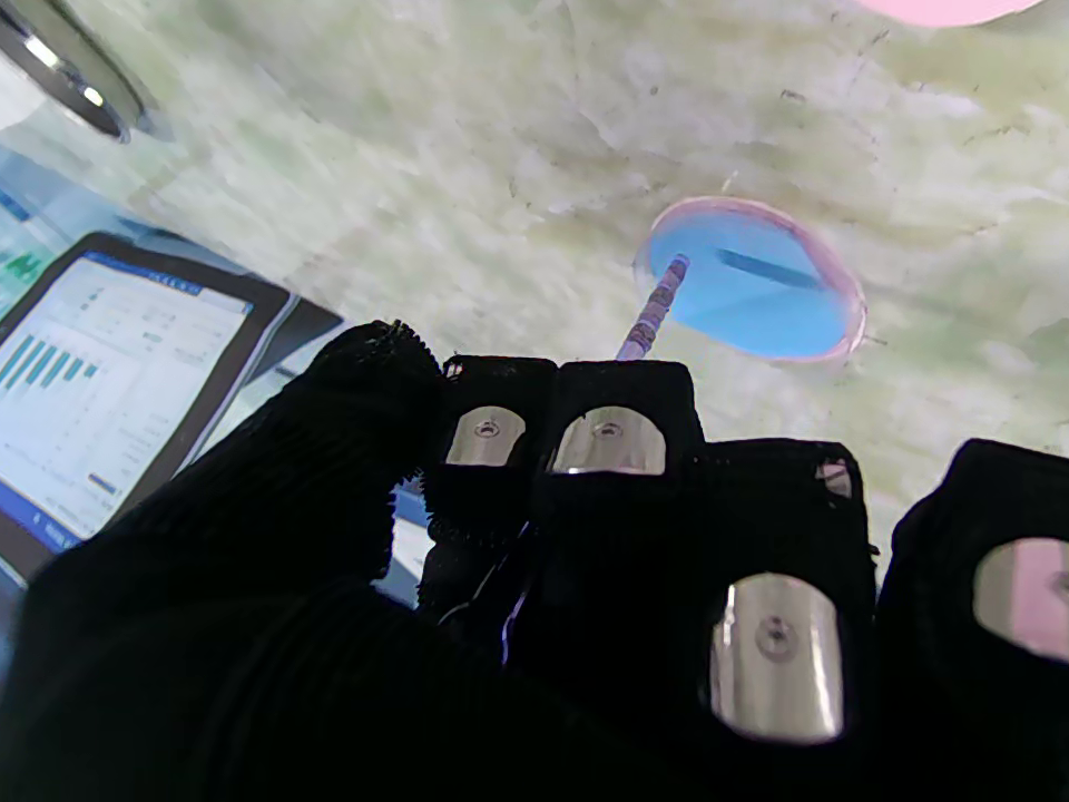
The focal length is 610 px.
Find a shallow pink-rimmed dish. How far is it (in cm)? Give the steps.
Pixel: (748, 280)
Opposite edges: (652, 228), (862, 334)
Apparent size = √((862 - 652)² + (334 - 228)²) = 235 px
Actual size ≈ 8.8 cm
Distance from the camera = focal length · actual size / apparent size = 610 · 8.8 / 235 = 22.8 cm
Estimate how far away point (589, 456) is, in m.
0.074
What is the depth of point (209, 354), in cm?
67.7
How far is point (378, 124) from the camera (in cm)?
27.4
